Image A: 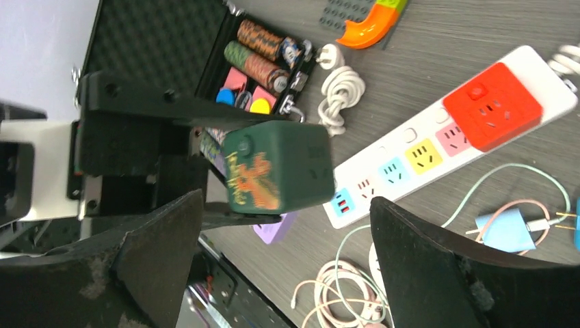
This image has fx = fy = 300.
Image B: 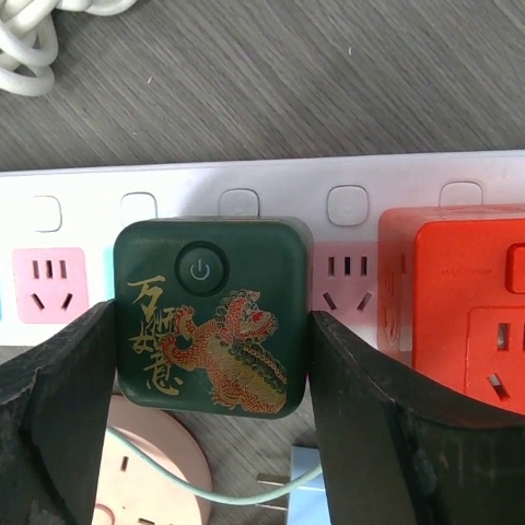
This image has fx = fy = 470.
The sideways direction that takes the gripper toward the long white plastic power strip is left.
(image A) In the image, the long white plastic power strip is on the right.
